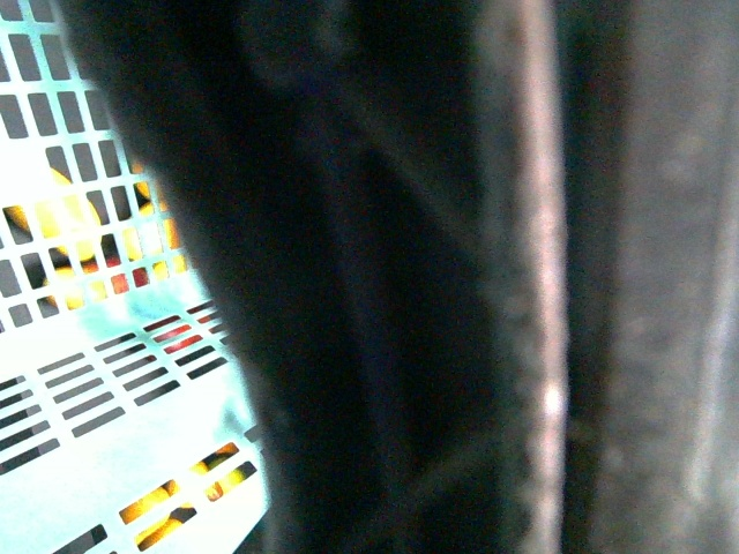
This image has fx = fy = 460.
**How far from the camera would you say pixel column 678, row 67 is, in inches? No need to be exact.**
About 2in

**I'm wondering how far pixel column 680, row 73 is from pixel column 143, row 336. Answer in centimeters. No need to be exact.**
About 28cm

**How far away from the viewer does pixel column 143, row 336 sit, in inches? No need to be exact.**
About 11in

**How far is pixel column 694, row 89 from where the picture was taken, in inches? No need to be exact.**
About 2in

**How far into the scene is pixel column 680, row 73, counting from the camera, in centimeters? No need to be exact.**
About 6cm

